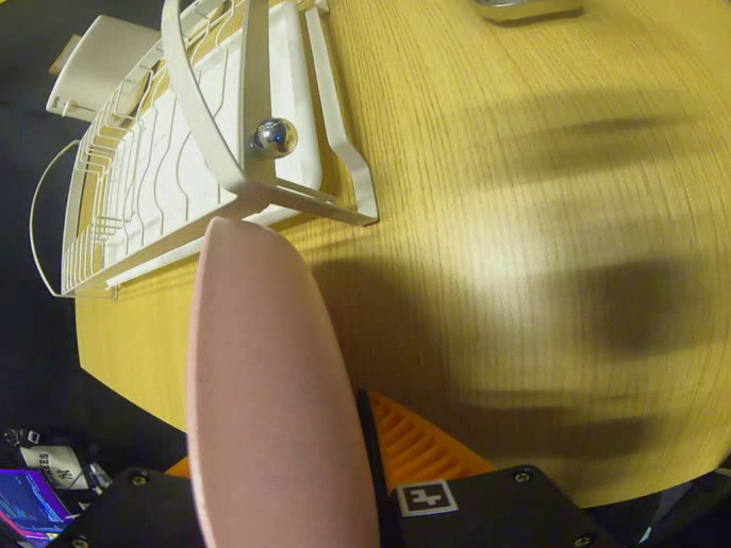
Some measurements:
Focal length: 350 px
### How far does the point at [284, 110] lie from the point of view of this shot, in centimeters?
I'd estimate 21.1 cm.

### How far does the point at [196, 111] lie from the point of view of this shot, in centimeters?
I'd estimate 9.2 cm.

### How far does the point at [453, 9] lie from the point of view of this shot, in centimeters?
I'd estimate 15.6 cm.

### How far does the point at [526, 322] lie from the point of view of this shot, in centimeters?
I'd estimate 14.1 cm.

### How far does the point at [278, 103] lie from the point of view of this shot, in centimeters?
I'd estimate 21.6 cm.

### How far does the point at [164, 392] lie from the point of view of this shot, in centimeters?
I'd estimate 29.4 cm.

